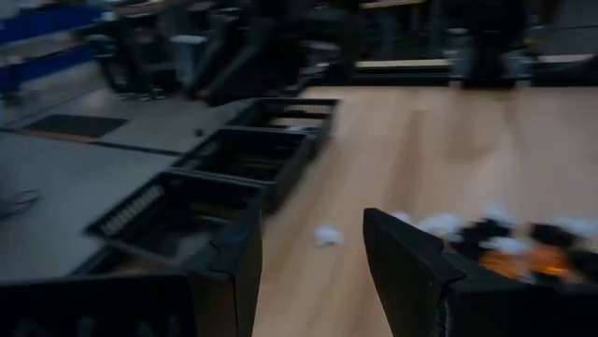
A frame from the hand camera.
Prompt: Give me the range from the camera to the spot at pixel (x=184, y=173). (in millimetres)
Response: 346 millimetres.

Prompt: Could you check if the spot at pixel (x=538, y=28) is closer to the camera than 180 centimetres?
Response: No.

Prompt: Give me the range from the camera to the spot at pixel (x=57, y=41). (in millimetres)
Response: 4068 millimetres.

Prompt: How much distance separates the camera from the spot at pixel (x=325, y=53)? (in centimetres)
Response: 24.9 centimetres.

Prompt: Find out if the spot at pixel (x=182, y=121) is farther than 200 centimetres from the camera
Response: Yes.

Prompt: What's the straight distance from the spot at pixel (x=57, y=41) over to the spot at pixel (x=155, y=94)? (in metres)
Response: 1.748 metres.

